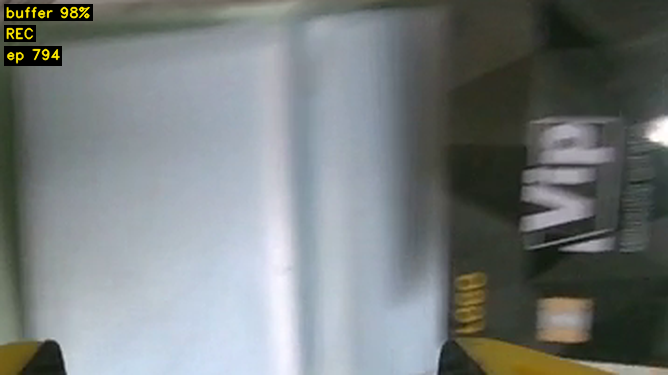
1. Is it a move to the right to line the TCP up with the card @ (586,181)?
yes
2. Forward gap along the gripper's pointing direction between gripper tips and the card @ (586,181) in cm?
Close to 6.1cm.
